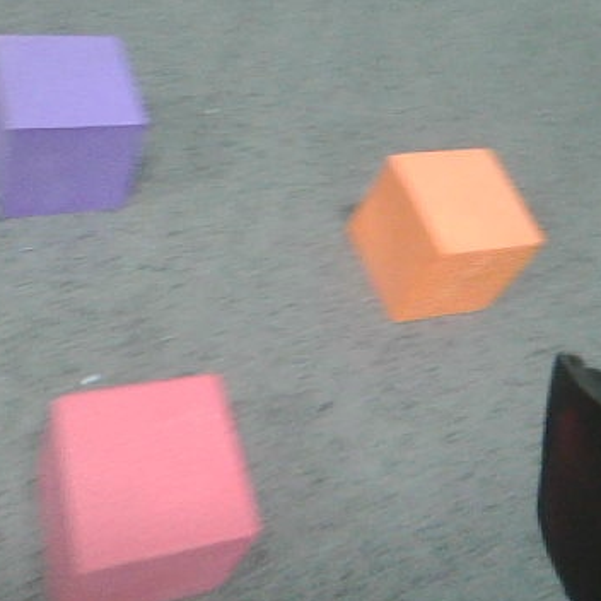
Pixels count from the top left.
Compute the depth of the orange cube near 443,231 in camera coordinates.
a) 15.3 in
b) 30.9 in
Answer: a) 15.3 in
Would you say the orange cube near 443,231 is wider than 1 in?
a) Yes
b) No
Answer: a) Yes
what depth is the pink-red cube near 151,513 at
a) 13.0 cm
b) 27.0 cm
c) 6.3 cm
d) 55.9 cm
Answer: b) 27.0 cm
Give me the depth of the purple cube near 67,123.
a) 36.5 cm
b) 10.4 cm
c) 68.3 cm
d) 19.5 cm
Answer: a) 36.5 cm
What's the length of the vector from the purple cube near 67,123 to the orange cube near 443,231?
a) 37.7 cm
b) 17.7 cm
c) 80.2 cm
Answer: b) 17.7 cm
